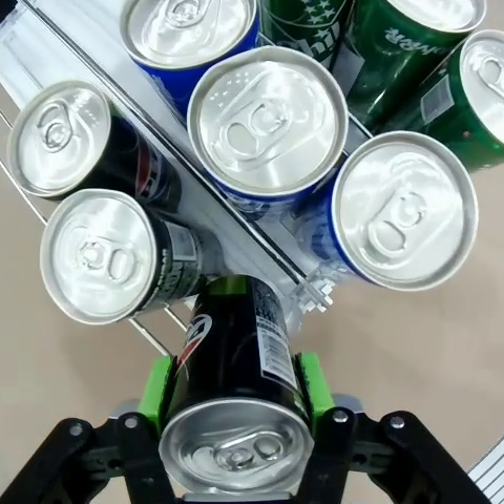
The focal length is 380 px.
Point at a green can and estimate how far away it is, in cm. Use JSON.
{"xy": [489, 104], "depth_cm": 11.0}
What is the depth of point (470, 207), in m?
0.11
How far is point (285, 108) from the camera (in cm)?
11.4
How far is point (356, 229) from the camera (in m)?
0.12
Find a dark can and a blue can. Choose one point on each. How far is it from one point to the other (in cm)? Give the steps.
Dark can: pixel (234, 436), depth ≈ 10.6 cm
Blue can: pixel (268, 116), depth ≈ 11.5 cm
Offset in the image plane ≈ 10.0 cm
Depth offset = 11.5 - 10.6 = 0.9 cm
Total distance = sqrt(offset in the image plane^2 + depth offset^2) = sqrt(10.0^2 + 0.9^2) = 10.0 cm
